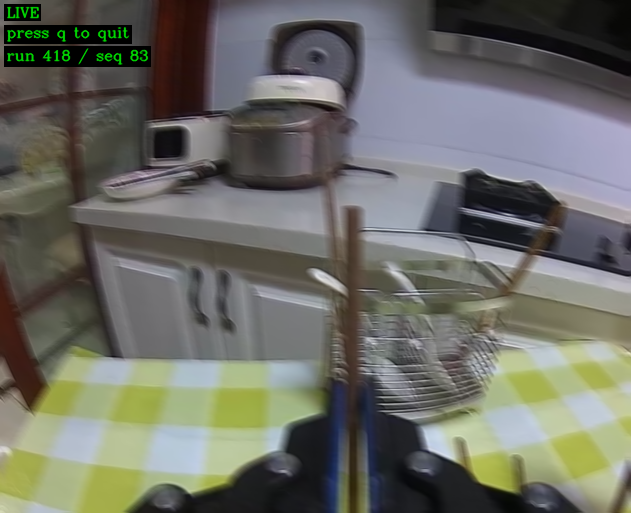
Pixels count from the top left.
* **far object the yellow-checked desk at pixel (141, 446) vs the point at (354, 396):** yellow-checked desk at pixel (141, 446)
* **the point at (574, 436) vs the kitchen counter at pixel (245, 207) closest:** point at (574, 436)
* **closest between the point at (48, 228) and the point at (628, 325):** point at (628, 325)
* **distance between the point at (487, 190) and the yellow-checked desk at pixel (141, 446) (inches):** 27
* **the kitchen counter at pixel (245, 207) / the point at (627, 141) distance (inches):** 41
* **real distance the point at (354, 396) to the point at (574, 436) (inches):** 14
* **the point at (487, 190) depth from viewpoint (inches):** 26
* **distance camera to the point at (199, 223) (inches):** 25
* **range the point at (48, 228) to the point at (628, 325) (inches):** 51
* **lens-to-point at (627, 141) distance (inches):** 30
